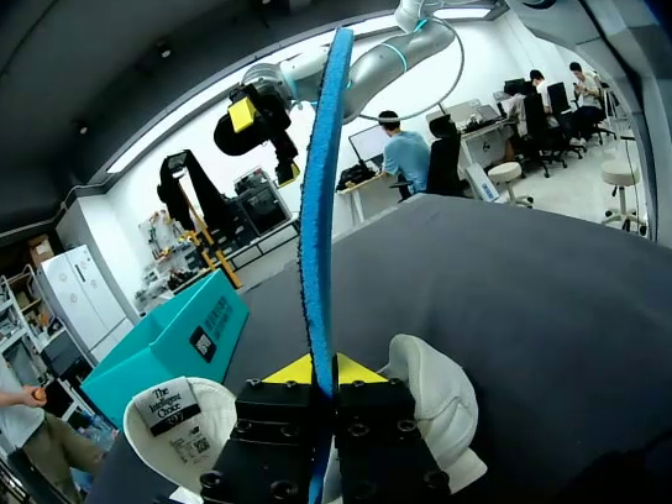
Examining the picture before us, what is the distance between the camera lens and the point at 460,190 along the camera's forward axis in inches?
82.35

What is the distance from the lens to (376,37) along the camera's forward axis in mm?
2666

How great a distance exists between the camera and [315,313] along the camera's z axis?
0.267 feet

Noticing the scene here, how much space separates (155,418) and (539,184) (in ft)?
10.510

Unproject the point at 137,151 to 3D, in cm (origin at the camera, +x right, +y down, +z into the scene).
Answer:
(-243.1, -126.4, 235.6)

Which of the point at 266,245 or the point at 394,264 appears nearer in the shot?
the point at 394,264

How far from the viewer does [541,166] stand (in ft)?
8.088

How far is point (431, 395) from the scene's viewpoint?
0.350ft

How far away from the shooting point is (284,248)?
306.9 centimetres

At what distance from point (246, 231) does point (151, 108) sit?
6.590 feet

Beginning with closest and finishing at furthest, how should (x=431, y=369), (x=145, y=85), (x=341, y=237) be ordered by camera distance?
(x=431, y=369) < (x=341, y=237) < (x=145, y=85)

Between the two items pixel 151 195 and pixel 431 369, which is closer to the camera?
pixel 431 369

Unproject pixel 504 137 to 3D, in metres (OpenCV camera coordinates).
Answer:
(2.162, -1.458, 2.588)

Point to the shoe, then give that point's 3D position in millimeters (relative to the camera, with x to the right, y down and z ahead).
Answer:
[435,400], at (49, 72, 106)

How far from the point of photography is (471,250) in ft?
1.315

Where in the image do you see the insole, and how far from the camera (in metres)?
(319, 188), 0.073 metres

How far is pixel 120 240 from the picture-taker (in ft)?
8.862

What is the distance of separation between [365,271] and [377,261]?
0.124 feet

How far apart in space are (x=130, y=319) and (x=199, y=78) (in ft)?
9.903
